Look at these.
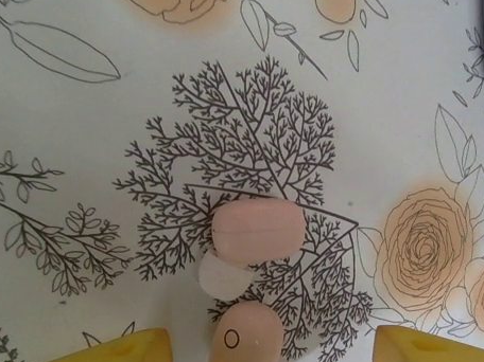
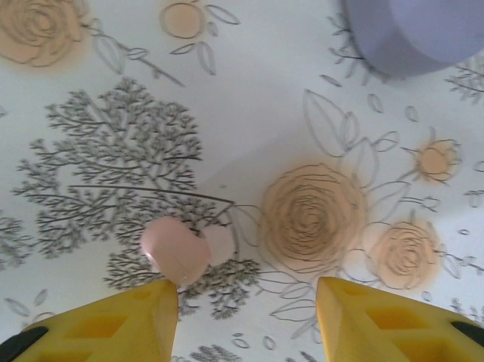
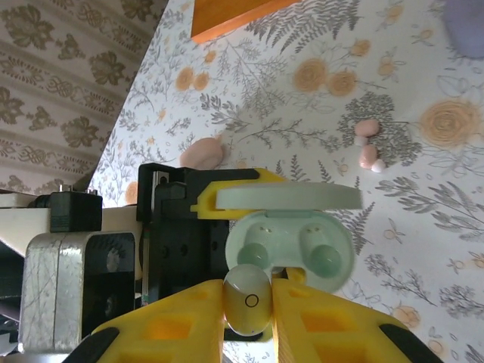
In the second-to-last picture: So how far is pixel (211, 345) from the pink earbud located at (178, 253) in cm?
3.7 centimetres
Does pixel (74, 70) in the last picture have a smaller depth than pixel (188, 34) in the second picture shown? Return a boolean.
false
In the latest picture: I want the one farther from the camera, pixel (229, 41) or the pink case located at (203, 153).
pixel (229, 41)
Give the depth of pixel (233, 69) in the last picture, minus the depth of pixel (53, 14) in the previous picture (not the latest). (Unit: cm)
32.0 centimetres
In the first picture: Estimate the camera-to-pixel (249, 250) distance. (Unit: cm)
8.8 centimetres
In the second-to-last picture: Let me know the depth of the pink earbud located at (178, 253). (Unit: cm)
8.9 centimetres
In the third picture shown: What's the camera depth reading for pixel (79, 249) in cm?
10.0 centimetres
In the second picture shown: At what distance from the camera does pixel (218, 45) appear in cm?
9.4 centimetres
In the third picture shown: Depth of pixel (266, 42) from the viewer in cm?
37.8 centimetres
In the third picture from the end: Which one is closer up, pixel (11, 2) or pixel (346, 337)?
pixel (11, 2)
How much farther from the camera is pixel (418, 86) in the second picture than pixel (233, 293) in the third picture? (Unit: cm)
2.3 centimetres
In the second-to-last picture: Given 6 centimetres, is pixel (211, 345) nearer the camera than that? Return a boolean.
false
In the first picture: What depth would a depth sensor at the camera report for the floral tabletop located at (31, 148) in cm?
8.3 centimetres
